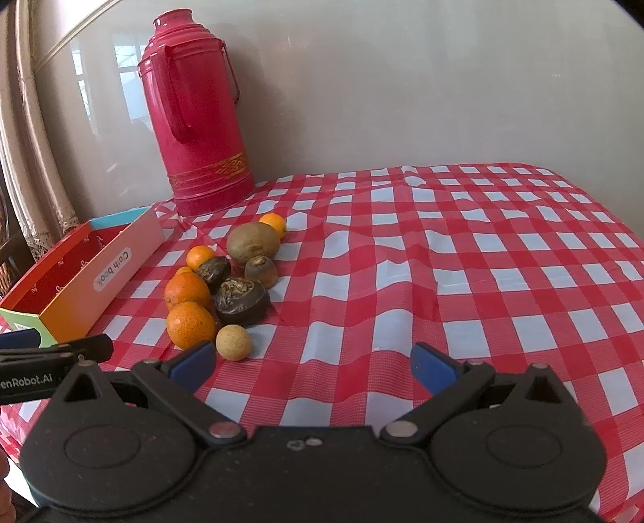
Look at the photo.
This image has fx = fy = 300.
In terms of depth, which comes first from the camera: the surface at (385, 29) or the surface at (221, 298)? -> The surface at (221, 298), it seems.
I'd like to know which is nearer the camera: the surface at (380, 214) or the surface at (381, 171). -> It looks like the surface at (380, 214) is nearer.
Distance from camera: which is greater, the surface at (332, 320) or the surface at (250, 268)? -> The surface at (250, 268), it's more distant.
